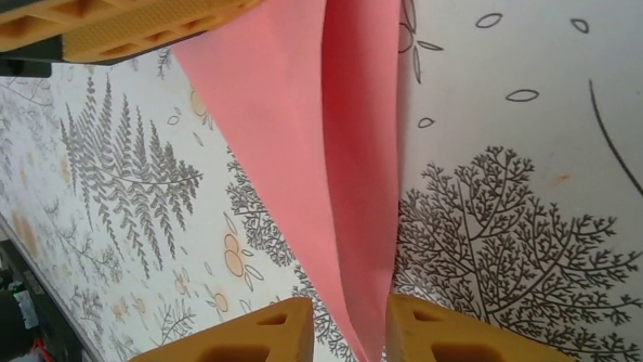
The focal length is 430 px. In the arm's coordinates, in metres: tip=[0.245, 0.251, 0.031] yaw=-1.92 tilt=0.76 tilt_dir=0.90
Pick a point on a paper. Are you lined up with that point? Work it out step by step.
Paper: pixel (309, 127)
Where the gripper would land if it went straight down: (397, 286)
Error right in the picture: about -0.028 m
Error up in the picture: about 0.038 m
Picture right, in the arm's axes = (cos(yaw), sin(yaw)) = (cos(-1.92), sin(-1.92)) = (-0.342, -0.940)
Picture up, in the arm's axes = (-sin(yaw), cos(yaw)) = (0.940, -0.342)
Move = error right * picture right + error up * picture up = -0.028 * (-0.342, -0.940) + 0.038 * (0.940, -0.342) = (0.045, 0.013) m
New position = tip + move = (0.245, 0.251) + (0.045, 0.013) = (0.290, 0.264) m
Length of the move = sqrt(0.045^2 + 0.013^2) = 0.047 m
Lined up (within 0.02 m)? 0.047 >= 0.02, so no
